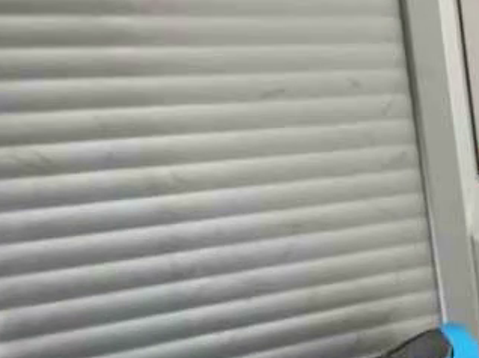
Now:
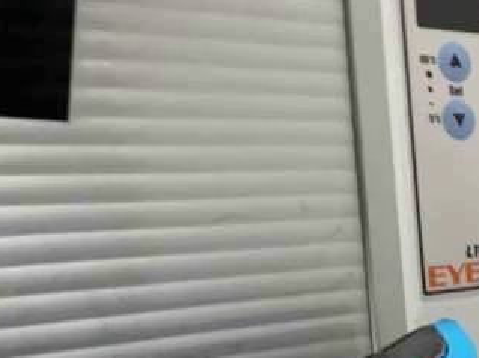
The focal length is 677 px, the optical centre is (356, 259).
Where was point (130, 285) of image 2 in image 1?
[181, 163]
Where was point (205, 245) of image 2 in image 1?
[254, 122]
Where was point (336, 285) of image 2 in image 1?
[389, 163]
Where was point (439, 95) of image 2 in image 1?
out of view
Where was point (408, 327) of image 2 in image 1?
[464, 207]
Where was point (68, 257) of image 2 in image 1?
[118, 134]
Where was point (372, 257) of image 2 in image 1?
[425, 135]
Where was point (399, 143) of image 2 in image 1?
[447, 15]
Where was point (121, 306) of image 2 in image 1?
[174, 184]
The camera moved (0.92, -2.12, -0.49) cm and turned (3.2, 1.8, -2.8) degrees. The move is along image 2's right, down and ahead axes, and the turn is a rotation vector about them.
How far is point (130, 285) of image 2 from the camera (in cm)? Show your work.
Match in image 1: (181, 163)
Lens distortion: small
Corrected for the turn = (181, 163) rotated by (-3.2, -1.8, 2.8) degrees = (163, 192)
Shift in y = 192 - 285 = -93 px
Pixels from centre = 192 - 259 = -67 px
Depth = (focal length × move down - pixels from centre × move ahead) / shift = (677 × (-2.12) - (-67) × (-0.49)) / (-93) = (-1435.24 - 32.83) / (-93) = -1468.07 / (-93) = 15.8 cm
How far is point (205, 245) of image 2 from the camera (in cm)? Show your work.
Match in image 1: (254, 122)
Lens distortion: small
Corrected for the turn = (254, 122) rotated by (-3.2, -1.8, 2.8) degrees = (239, 155)
Shift in y = 155 - 245 = -90 px
Pixels from centre = 155 - 259 = -104 px
Depth = (focal length × move down - pixels from centre × move ahead) / shift = (677 × (-2.12) - (-104) × (-0.49)) / (-90) = (-1435.24 - 50.96) / (-90) = -1486.2 / (-90) = 16.5 cm
